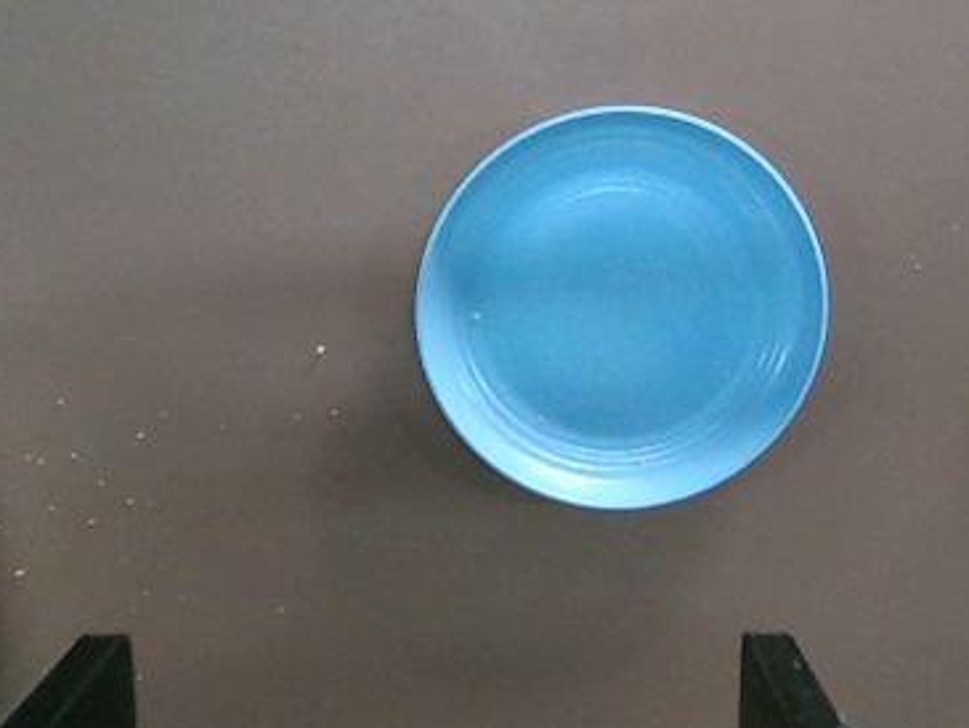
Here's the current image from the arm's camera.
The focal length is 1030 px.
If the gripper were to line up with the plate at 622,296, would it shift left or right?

right

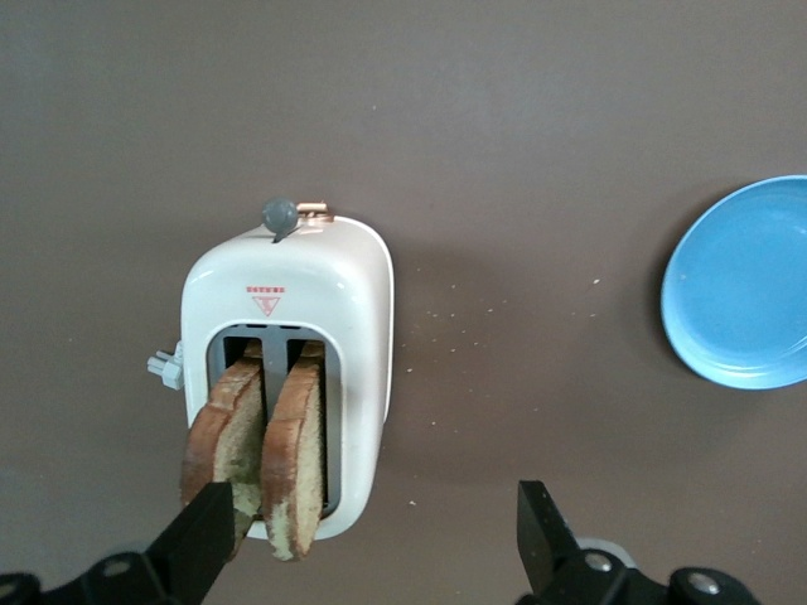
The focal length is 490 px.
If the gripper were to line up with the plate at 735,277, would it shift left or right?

right

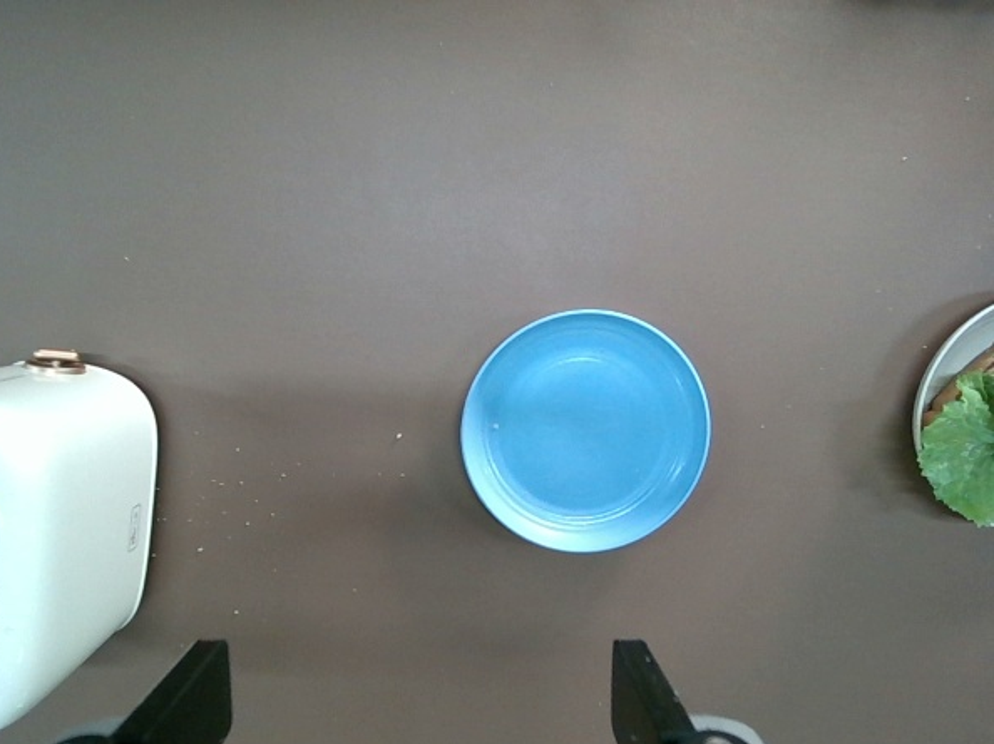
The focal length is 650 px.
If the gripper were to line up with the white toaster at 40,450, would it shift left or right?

left

